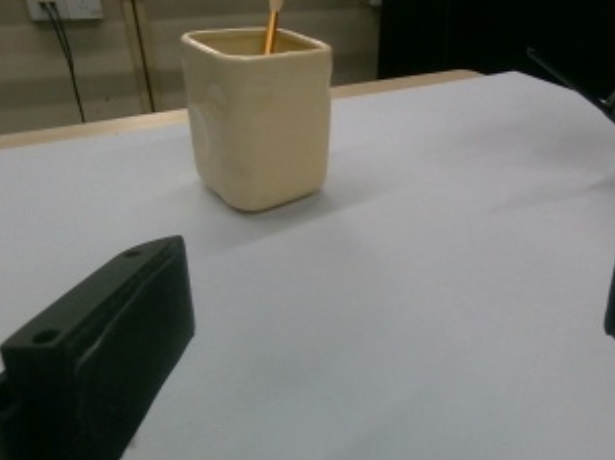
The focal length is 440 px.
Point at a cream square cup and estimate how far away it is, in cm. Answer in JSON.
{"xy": [258, 95], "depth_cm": 26.9}
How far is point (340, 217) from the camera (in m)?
0.33
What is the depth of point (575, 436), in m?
0.19
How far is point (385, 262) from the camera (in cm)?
28.4
